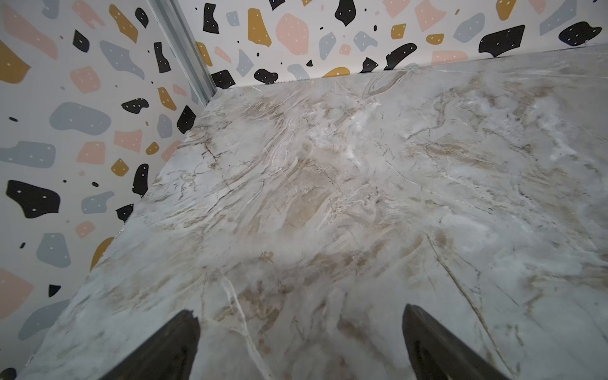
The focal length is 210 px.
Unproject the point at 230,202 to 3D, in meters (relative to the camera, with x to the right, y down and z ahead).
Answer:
(-0.078, 0.005, 0.237)

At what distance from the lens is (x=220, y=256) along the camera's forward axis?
20.0 cm

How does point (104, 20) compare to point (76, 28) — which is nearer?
point (76, 28)

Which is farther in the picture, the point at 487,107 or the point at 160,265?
the point at 487,107

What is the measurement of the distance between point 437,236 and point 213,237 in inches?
8.08

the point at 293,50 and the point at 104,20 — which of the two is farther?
the point at 293,50

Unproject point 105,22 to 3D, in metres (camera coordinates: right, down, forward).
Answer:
(-0.254, -0.214, 0.278)

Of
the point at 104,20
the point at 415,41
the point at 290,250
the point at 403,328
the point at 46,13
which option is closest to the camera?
the point at 403,328

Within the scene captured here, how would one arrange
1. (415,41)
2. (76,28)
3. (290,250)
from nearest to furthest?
(290,250)
(76,28)
(415,41)

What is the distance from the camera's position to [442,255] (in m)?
0.168

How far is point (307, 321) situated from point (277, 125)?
24.3cm

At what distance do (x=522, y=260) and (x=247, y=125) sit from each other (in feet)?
1.086

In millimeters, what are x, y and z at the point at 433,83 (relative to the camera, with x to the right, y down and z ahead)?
(193, -154, 308)

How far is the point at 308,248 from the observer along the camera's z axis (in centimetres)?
19.0

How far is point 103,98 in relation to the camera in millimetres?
277

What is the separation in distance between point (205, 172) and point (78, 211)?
149 millimetres

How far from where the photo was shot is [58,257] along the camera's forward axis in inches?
9.31

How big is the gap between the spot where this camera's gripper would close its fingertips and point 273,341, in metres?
0.076

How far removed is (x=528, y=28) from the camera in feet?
1.016

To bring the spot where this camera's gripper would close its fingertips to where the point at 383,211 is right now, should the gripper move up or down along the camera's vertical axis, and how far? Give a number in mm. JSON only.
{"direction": "up", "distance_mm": 38}

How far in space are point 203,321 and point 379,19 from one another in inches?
17.06

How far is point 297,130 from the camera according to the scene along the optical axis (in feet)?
0.971

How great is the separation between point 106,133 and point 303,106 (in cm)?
27.0

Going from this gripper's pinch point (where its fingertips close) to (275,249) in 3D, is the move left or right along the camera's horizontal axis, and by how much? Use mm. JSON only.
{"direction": "left", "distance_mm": 23}

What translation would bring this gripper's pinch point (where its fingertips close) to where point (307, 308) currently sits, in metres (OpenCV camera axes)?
(0.006, 0.028, 0.066)

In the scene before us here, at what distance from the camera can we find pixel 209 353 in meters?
0.156

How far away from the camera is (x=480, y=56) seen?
34.3 centimetres
